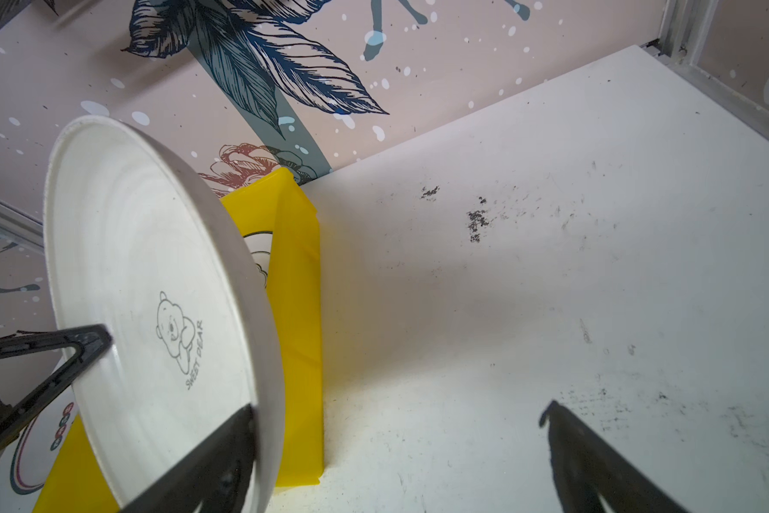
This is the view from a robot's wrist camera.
(1) To slide the yellow plastic bin at <67, 489> to the nearest side edge of the photo, which way should it move, right or left?
Solution: Left
(2) To hide the part of the thin-rimmed white plate at <153, 272>, which half of the photo should you cover, the left or right?
Solution: Left
(3) Suppose the robot wants the yellow plastic bin at <67, 489> to leave its view as fast as possible. Should it rotate the camera left or right?
Solution: Right
